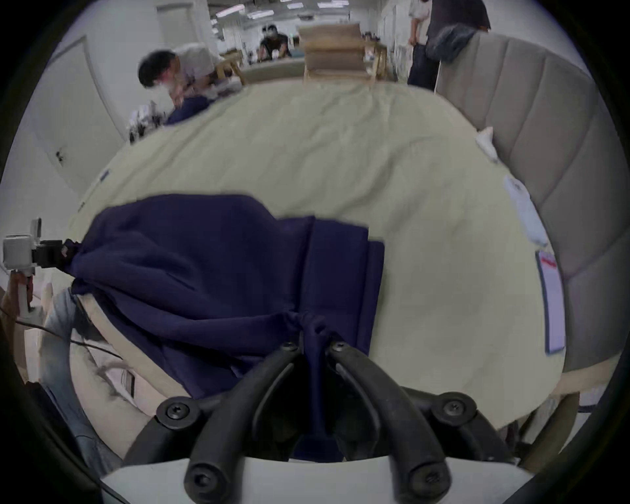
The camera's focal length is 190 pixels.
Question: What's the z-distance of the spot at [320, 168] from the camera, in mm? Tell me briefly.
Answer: The spot at [320, 168] is at a depth of 240 millimeters.

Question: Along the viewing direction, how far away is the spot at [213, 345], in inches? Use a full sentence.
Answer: The spot at [213, 345] lies at roughly 4.6 inches from the camera.

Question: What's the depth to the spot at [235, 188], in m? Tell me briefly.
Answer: The depth of the spot at [235, 188] is 0.236 meters.

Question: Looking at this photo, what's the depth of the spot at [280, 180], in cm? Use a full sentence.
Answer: The z-distance from the camera to the spot at [280, 180] is 23.4 centimeters.

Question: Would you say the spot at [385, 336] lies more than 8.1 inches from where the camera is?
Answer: nope

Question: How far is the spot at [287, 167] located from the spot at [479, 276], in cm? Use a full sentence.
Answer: The vector from the spot at [287, 167] to the spot at [479, 276] has a length of 28.4 centimeters.

